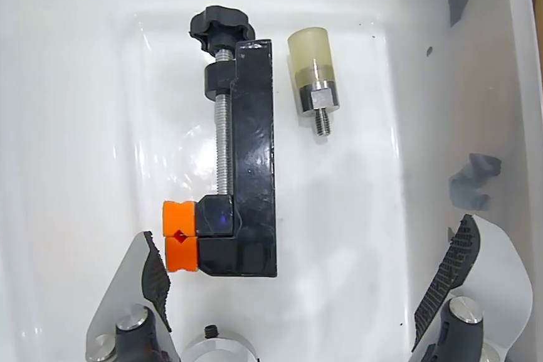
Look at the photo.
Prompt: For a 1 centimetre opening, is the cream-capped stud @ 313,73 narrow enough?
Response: No.

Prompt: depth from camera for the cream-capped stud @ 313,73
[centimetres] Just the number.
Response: 18.3

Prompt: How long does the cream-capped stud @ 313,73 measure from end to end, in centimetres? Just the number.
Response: 6.5

